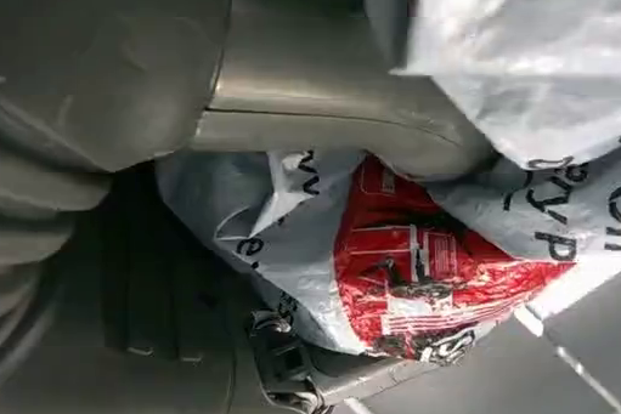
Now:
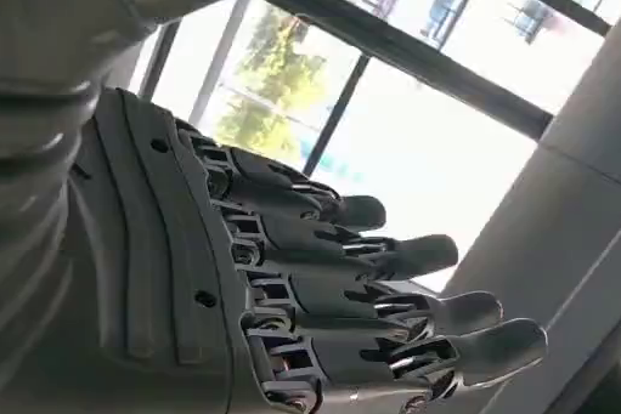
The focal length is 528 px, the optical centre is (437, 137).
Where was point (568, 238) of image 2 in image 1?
out of view
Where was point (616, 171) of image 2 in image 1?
out of view
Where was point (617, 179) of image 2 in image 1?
out of view
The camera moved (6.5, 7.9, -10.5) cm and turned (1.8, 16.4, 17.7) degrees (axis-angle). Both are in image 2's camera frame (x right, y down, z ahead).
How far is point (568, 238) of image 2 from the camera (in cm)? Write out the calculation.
In image 1: out of view, so can't triangulate
Depth ≈ 297.2 cm
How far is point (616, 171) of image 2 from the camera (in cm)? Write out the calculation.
In image 1: out of view, so can't triangulate
Depth ≈ 285.6 cm
